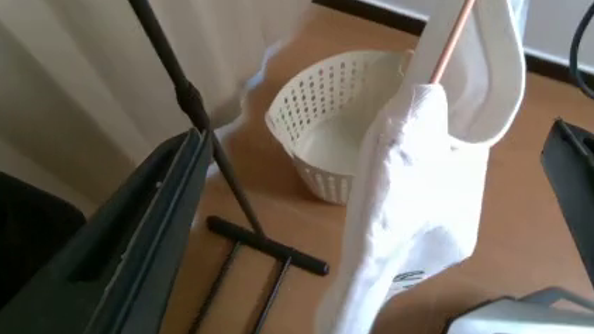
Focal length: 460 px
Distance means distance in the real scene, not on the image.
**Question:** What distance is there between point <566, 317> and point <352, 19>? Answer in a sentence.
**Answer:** Point <352, 19> lies at a distance from point <566, 317> of about 1.3 m.

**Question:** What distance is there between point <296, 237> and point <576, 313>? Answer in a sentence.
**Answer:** Point <576, 313> lies at a distance from point <296, 237> of about 0.8 m.

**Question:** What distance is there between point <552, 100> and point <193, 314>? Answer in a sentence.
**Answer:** Point <193, 314> lies at a distance from point <552, 100> of about 1.4 m.

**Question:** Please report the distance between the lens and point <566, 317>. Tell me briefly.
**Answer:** The range from the camera to point <566, 317> is 1.0 m.

